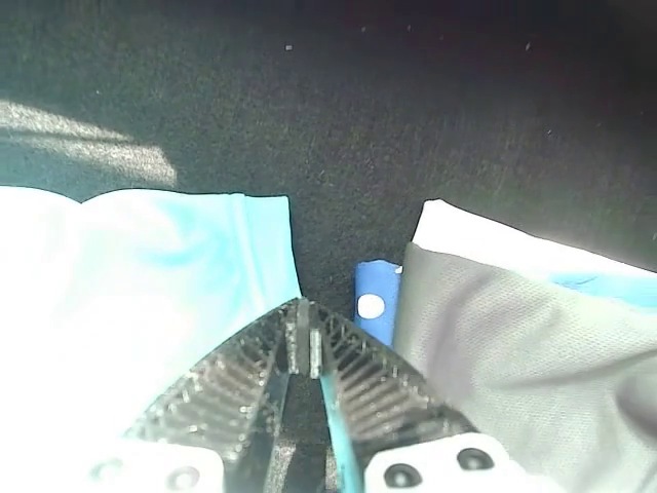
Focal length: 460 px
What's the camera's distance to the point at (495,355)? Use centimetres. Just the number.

18.6

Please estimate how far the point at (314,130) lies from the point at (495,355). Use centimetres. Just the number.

12.7

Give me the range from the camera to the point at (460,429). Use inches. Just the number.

3.4

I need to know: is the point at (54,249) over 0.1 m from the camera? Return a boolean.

true

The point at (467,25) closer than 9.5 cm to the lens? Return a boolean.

false

